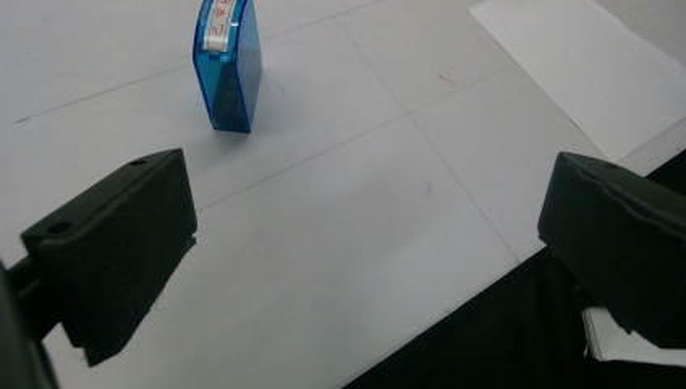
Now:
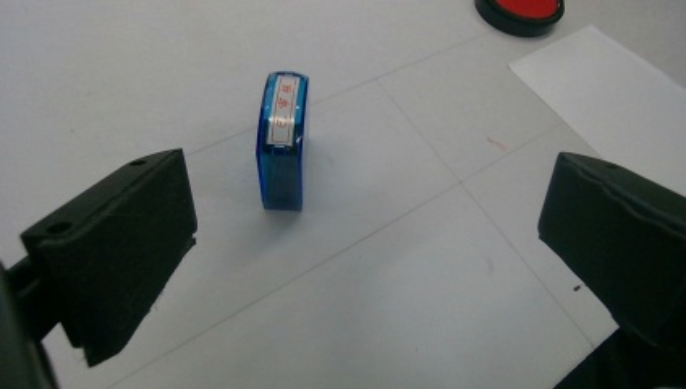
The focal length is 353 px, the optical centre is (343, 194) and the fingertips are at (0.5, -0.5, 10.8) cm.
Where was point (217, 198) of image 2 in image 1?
[169, 119]
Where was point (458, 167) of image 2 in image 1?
[407, 100]
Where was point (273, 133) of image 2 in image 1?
[208, 39]
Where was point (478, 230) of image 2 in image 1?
[420, 157]
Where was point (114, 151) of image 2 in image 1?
[69, 73]
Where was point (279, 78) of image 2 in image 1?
out of view
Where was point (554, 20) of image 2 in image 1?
out of view
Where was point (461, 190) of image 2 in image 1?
[408, 120]
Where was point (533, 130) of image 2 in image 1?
[485, 70]
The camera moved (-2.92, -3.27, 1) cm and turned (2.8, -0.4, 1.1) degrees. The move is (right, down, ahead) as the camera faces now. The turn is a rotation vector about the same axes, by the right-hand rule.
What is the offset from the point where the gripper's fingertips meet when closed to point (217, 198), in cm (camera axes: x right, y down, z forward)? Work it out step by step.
Match in image 1: (169, 119)
Lens distortion: small
Corrected for the turn = (169, 119) rotated by (-2.8, 0.4, -1.1) degrees = (172, 140)
Parallax in y = 140 - 198 = -58 px
Pixels from centre = 140 - 194 = -54 px
Depth = (focal length * move down - pixels from centre * move ahead) / parallax = (353 * (-3.27) - (-54) * 1) / (-58) = (-1154.31 - (-54)) / (-58) = -1100.31 / (-58) = 19.0 cm
Right of the camera = (x - centre x) * depth / focal length = (217 - 343) * 19.0 / 353 = -6.8 cm
Down from the camera = (y - centre y) * depth / focal length = (198 - 194) * 19.0 / 353 = 0.2 cm
From the fingertips = (right, down, depth) - fingertips = (-6.8, 0.2, 19.0) - (0.5, -0.5, 10.8) = (-7.3, 0.7, 8.2) cm
Would closing now pinch that exact spot? no
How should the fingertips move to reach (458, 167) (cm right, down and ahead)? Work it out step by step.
Match in image 1: (407, 100)
Lens distortion: small
Corrected for the turn = (407, 100) rotated by (-2.8, 0.4, -1.1) degrees = (407, 117)
Parallax in x = 407 - 458 = -51 px
Pixels from centre = 407 - 343 = 64 px
Depth = (focal length * move right - pixels from centre * move ahead) / parallax = (353 * (-2.92) - 64 * 1) / (-51) = (-1030.76 - 64) / (-51) = -1094.76 / (-51) = 21.5 cm
Right of the camera = (x - centre x) * depth / focal length = (458 - 343) * 21.5 / 353 = 7.0 cm
Down from the camera = (y - centre y) * depth / focal length = (167 - 194) * 21.5 / 353 = -1.6 cm
From the fingertips = (right, down, depth) - fingertips = (7.0, -1.6, 21.5) - (0.5, -0.5, 10.8) = (6.5, -1.1, 10.7) cm
Would closing now pinch that exact spot? no
